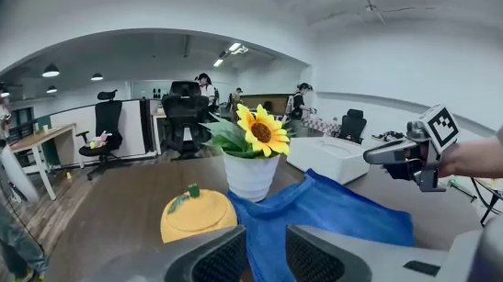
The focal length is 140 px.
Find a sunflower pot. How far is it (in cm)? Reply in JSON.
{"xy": [249, 177], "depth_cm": 22.5}
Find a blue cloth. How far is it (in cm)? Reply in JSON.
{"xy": [316, 202], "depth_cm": 26.2}
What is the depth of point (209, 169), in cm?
37.2
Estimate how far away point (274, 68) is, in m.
4.099
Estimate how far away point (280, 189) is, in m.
0.315
